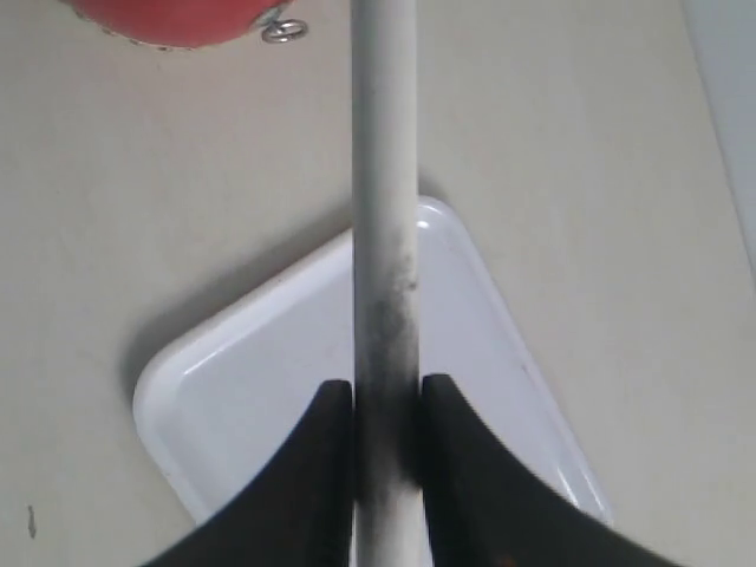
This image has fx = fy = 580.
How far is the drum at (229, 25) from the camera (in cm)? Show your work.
Actual size ~ 8.6 cm
Edge pixels: (98, 25), (306, 25)
Apparent size = 306 - 98 = 208 px
Distance = focal length * actual size / apparent size = 580 * 8.6 / 208 = 24.0 cm
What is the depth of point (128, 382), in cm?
26.8
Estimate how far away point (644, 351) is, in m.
0.404
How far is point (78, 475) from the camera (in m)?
0.260
